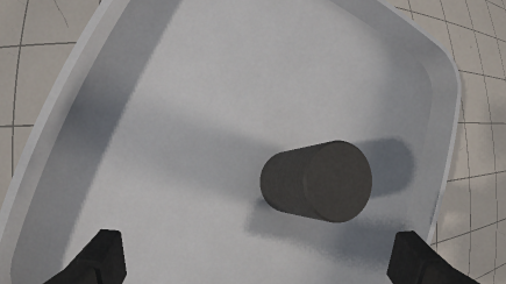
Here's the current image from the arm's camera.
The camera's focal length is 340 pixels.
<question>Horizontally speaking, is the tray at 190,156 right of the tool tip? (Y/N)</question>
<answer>N</answer>
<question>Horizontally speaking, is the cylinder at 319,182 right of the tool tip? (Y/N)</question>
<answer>Y</answer>
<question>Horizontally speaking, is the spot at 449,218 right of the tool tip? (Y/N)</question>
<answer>Y</answer>
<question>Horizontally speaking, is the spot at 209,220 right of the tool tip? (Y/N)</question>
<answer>N</answer>
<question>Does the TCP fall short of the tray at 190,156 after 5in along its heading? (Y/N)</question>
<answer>N</answer>
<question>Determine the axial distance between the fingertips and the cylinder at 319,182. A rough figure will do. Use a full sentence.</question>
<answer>The forward offset of the cylinder at 319,182 from the gripper's fingertips along the gripper's axis is 0.03m.</answer>
